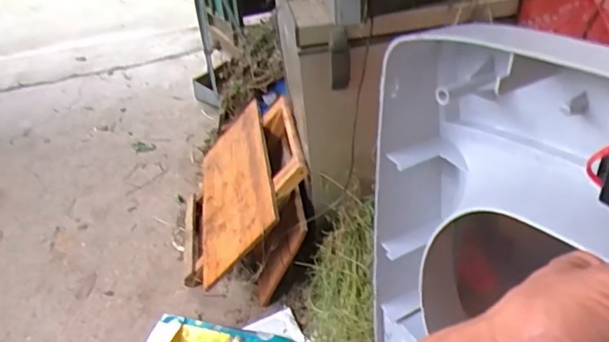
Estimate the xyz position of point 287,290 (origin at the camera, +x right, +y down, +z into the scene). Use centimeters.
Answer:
(-5.4, 37.8, 161.8)

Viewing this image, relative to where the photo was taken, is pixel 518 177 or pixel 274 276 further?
pixel 274 276

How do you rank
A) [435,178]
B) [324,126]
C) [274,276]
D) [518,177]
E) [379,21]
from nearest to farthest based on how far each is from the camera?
1. [518,177]
2. [435,178]
3. [379,21]
4. [324,126]
5. [274,276]

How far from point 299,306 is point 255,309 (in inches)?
5.99

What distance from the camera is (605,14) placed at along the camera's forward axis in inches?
43.58

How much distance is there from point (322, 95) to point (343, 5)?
244mm

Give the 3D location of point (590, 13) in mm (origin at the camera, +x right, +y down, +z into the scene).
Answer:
(640, -352, 1148)

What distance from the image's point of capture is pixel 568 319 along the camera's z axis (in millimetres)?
226

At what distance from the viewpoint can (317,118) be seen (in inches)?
52.92

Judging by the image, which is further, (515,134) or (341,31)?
(341,31)

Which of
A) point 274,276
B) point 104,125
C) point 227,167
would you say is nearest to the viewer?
point 274,276

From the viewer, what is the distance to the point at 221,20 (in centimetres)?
282.7

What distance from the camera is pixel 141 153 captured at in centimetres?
241.2

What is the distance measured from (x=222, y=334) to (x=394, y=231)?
110.6 cm

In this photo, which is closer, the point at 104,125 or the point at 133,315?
the point at 133,315

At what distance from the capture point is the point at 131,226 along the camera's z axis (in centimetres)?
193.9

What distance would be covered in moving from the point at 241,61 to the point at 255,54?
0.267ft

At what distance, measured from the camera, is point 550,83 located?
0.33 meters

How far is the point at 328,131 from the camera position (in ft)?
4.47

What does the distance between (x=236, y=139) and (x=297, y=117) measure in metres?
0.32

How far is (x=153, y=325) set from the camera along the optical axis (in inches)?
61.43

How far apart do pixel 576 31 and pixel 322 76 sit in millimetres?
588

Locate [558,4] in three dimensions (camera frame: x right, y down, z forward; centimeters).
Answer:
(58.9, -38.5, 118.7)
